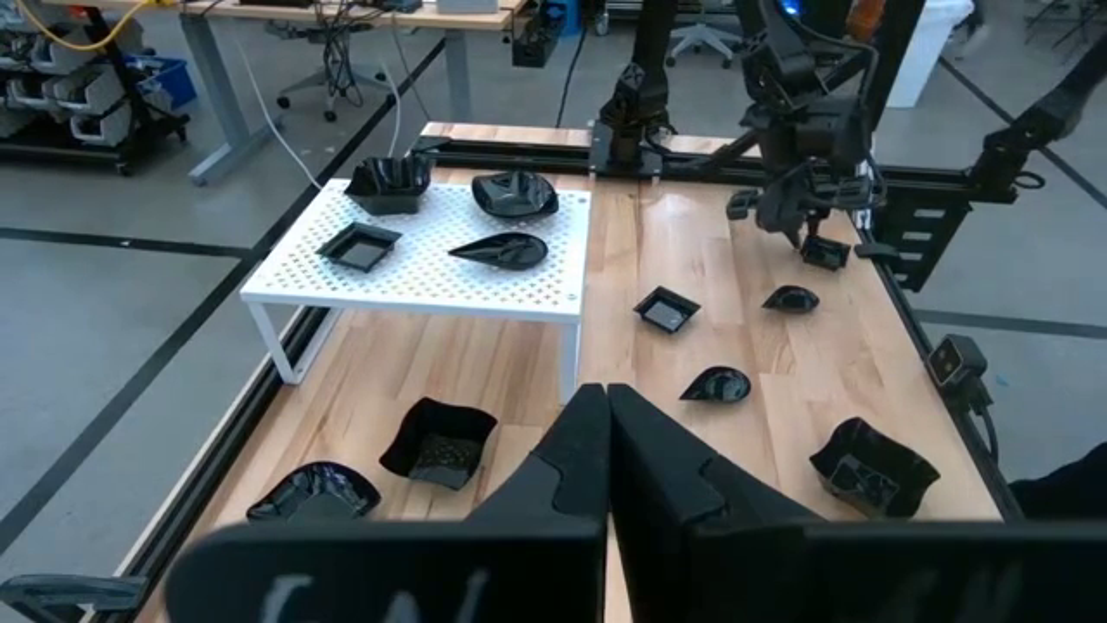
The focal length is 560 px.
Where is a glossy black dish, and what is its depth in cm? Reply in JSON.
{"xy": [436, 449], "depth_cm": 53.2}
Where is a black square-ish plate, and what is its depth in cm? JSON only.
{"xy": [666, 310], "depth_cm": 70.0}
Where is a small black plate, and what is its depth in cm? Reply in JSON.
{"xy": [364, 243], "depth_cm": 55.4}
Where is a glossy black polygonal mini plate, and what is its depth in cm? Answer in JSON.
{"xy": [874, 473], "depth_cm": 50.6}
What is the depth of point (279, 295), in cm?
52.0
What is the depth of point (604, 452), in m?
0.075
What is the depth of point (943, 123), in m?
3.108
